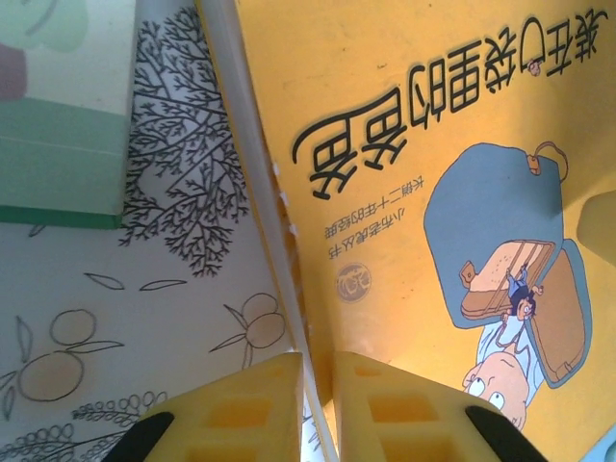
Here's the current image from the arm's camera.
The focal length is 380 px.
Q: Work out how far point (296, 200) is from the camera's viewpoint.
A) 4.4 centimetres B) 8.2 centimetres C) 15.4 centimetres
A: B
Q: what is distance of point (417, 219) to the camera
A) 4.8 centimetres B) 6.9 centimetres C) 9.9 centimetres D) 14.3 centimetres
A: C
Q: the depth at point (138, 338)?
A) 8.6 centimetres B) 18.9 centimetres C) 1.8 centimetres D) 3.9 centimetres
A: A
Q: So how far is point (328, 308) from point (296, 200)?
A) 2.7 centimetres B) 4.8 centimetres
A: A
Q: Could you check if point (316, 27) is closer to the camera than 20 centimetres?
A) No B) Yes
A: B
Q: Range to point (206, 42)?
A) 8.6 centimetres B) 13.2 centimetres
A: A
